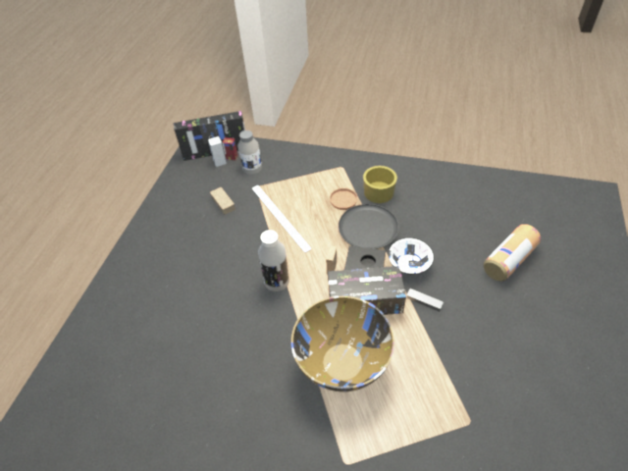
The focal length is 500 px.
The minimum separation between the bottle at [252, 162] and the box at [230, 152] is 3 centimetres.
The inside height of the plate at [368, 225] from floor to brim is 1 centimetre.
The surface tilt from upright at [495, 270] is 1°.
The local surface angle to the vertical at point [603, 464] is 90°.
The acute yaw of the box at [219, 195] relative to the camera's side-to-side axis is 57°.
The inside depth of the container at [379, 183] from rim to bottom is 4 centimetres.
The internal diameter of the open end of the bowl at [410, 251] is 8 centimetres.
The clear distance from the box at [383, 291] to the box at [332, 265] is 3 centimetres.
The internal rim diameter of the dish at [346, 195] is 6 centimetres.
